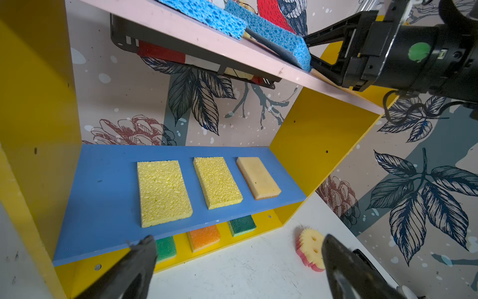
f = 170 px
Counting objects from the left edge of the photo, would the green sponge @ (241, 225) be counted before the pale sponge @ (165, 201)?
no
After turning the picture upside down, would the green sponge @ (241, 225) end up nearer the bottom edge than the blue sponge @ (281, 40)?
no
Which image direction, left or right, takes a centred tool toward the blue board @ (102, 220)?
left
Turn this picture upside down. Is the pale sponge @ (165, 201) then on the right or left of the green sponge @ (241, 225)?
right
Poking the blue board @ (102, 220) so it moves away from the image's vertical centre line: left or right side?
right
